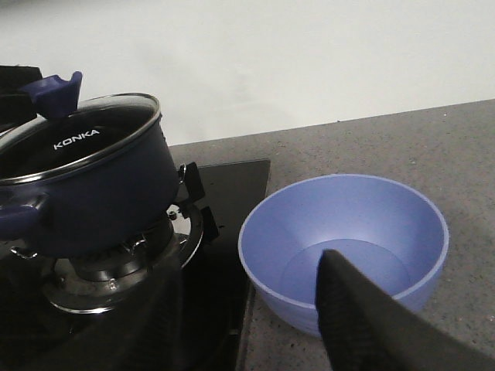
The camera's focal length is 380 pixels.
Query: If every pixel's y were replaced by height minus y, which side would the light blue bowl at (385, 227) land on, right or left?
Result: right
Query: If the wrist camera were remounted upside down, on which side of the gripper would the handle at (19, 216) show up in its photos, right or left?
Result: right
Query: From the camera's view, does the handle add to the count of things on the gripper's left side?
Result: yes
